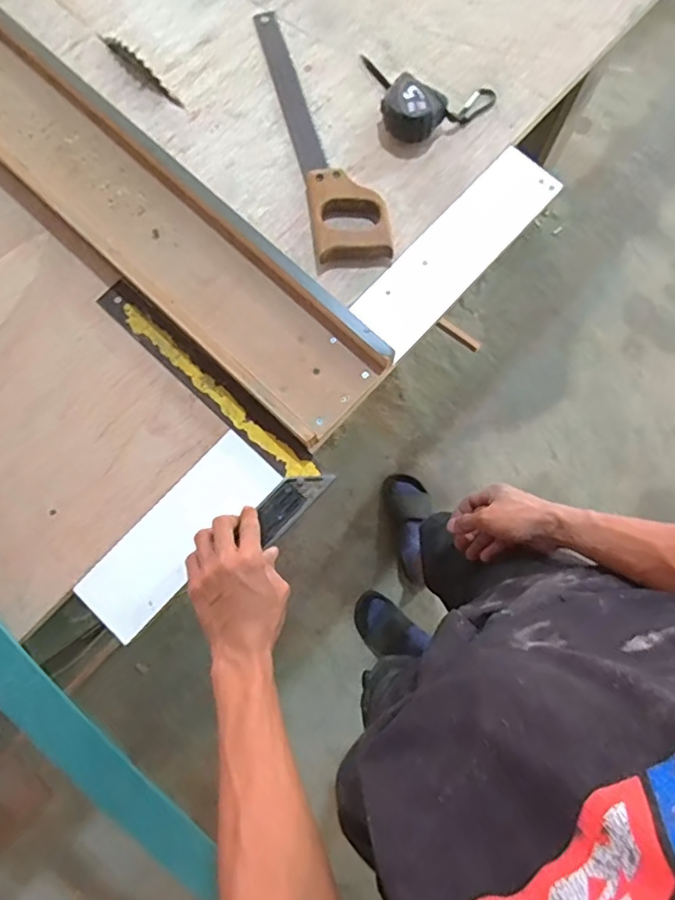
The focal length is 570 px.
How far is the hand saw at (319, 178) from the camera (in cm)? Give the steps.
Opposite edges: (270, 11), (337, 266)
Physical span: about 32.3 cm
Span in pixels = sqrt((337 - 270)^2 + (266 - 11)^2) = 264 px
Distance from the camera = focal length * physical span / span in pixels = 570 * 32.3 / 264 = 69.7 cm
